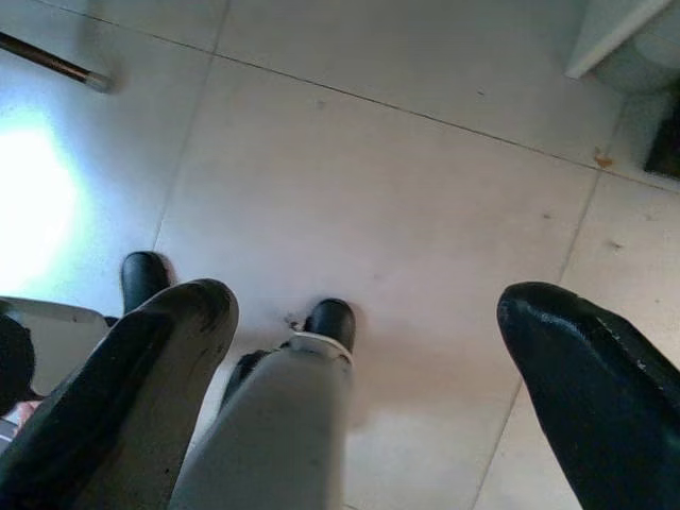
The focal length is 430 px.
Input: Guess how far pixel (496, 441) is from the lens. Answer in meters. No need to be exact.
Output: 0.63
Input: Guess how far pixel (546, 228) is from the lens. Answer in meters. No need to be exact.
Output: 0.61
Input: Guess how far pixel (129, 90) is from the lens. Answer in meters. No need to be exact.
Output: 0.65
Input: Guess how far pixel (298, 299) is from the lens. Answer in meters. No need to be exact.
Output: 0.64
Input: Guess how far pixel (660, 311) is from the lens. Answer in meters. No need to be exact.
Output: 0.60
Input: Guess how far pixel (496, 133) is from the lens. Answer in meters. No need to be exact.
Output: 0.61
